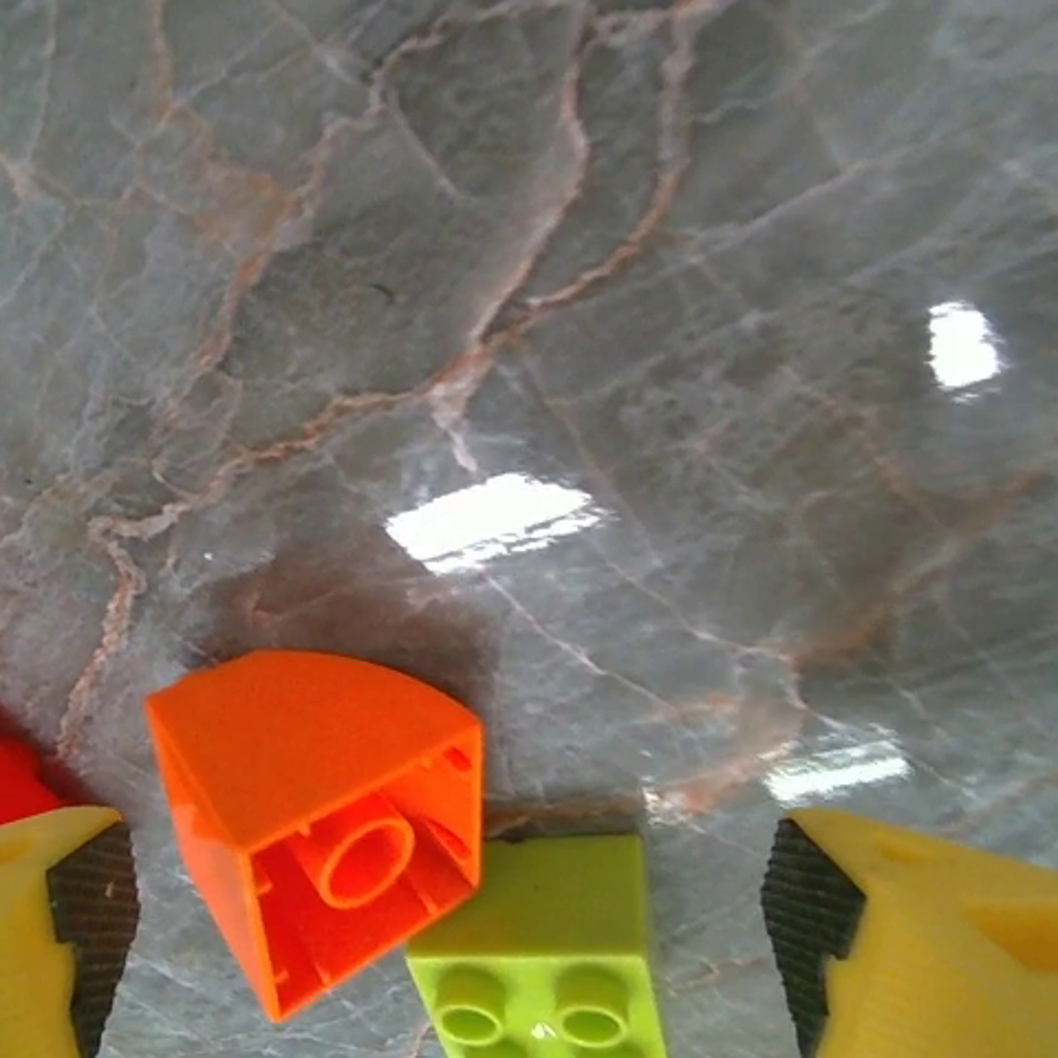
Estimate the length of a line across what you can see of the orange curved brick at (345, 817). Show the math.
Real span ≈ 4.1 cm
Edges: (256, 652), (409, 935)
Apparent span = √((409 - 256)² + (935 - 652)²) = 322 px
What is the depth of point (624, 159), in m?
0.077
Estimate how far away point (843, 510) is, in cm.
9.1
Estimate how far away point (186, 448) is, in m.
0.100
